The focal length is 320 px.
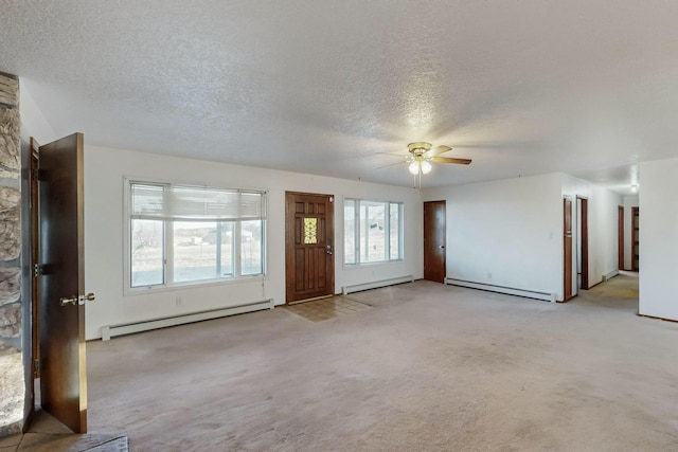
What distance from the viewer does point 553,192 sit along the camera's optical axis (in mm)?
5730

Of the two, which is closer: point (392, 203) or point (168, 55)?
point (168, 55)

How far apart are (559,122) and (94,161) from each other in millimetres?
5120

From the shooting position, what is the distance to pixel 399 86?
2.23m

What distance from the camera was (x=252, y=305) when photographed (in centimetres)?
511

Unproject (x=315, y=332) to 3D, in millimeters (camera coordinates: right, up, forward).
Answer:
(-309, -1388, 4133)

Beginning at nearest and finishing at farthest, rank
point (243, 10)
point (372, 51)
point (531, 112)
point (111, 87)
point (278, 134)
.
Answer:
point (243, 10)
point (372, 51)
point (111, 87)
point (531, 112)
point (278, 134)

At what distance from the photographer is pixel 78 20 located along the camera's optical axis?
1520 mm

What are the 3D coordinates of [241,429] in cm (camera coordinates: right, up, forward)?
(-67, -138, 216)

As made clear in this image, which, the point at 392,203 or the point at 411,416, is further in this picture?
the point at 392,203

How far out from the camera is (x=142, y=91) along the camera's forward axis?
2.33 metres

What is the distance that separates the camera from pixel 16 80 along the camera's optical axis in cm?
207

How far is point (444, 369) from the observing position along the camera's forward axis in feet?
9.99

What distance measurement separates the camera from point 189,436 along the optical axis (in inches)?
82.0

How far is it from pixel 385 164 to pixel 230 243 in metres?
2.74

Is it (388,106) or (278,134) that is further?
(278,134)

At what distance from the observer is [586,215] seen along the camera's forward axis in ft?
22.1

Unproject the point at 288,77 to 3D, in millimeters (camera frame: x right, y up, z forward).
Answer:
(-336, 989, 2125)

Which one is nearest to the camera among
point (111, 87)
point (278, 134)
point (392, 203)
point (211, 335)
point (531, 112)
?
point (111, 87)

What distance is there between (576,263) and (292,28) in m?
7.17

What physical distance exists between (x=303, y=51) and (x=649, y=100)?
8.79 ft

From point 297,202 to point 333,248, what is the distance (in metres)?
1.19

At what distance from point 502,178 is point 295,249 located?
14.1 ft
